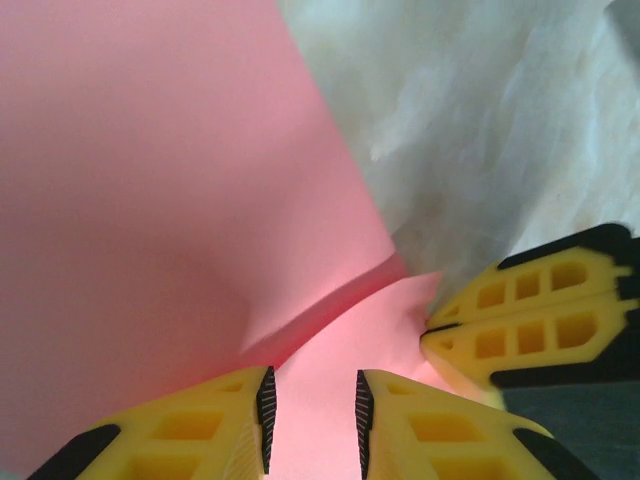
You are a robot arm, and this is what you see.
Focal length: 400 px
Between the point at (349, 207) and the point at (120, 281), the one that comes first in depth is the point at (120, 281).
The camera is separated from the point at (284, 368) by 11.1 centimeters.
The picture puts the point at (592, 208) at a depth of 20.9 centimeters.
Of the point at (549, 406) and the point at (15, 256), the more remote from the camera is the point at (549, 406).
In this image, the depth of the point at (70, 353) is roughly 7.8 centimeters.
